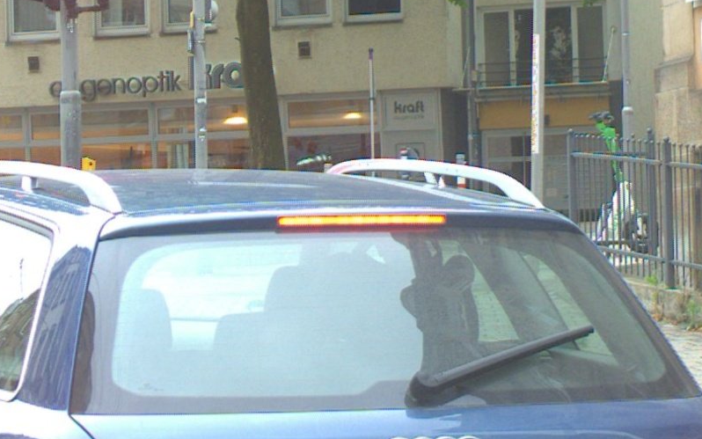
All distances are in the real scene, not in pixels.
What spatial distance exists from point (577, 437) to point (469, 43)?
51.7 m

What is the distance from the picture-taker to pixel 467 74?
57098 mm

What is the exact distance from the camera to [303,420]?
5.47m

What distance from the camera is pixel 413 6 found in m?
63.2

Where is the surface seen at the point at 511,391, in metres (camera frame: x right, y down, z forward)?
(0.29, 0.31, 5.54)

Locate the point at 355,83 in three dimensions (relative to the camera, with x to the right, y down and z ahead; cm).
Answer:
(9, -259, 5781)

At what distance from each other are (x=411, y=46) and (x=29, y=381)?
170 ft

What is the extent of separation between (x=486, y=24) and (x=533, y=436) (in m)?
52.5

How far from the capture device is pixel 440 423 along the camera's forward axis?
5525mm

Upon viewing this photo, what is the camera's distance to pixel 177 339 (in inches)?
237

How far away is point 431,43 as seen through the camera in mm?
57320

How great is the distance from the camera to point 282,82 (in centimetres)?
5041

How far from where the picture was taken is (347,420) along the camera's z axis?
17.9 feet

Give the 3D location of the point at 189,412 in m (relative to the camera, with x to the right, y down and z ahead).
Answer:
(-0.30, 0.35, 5.53)

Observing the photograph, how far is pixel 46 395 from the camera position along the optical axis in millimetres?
5697

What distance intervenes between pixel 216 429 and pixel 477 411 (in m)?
0.47

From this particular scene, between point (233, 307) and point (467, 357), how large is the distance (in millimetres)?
593

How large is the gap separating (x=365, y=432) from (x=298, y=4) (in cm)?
5288
